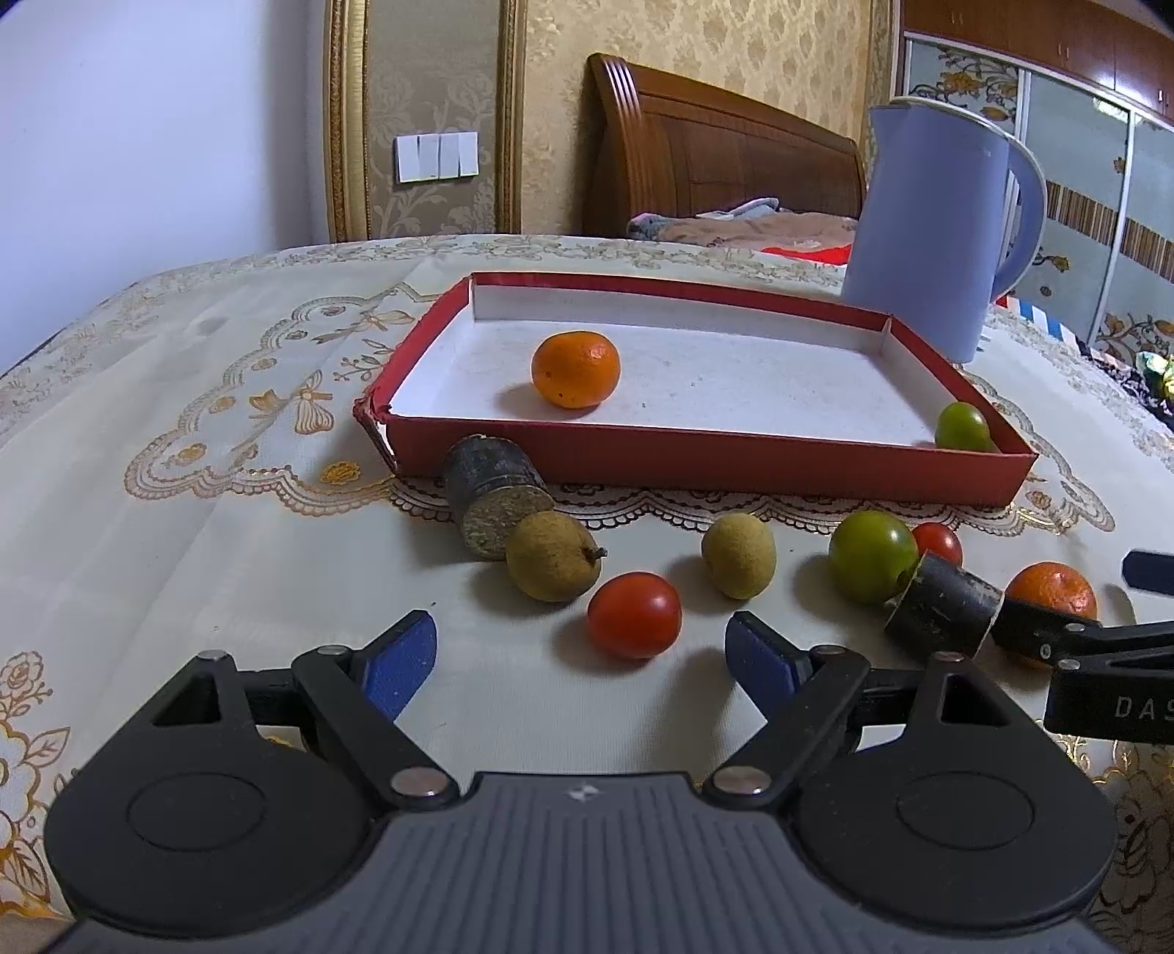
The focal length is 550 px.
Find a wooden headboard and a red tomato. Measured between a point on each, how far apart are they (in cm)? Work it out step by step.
Wooden headboard: at (687, 147), depth ≈ 122.7 cm
Red tomato: at (633, 614), depth ≈ 15.2 cm
Gap across the image ≈ 96.6 cm
Depth gap = 122.7 - 15.2 = 107.5 cm
Straight-line distance = √(gap across the image² + depth gap²) = √(96.6² + 107.5²) = 144.5 cm
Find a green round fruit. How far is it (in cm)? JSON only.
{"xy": [874, 548], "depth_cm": 17.0}
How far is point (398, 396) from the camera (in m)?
0.24
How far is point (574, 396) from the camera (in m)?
0.26
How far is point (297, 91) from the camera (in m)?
0.67
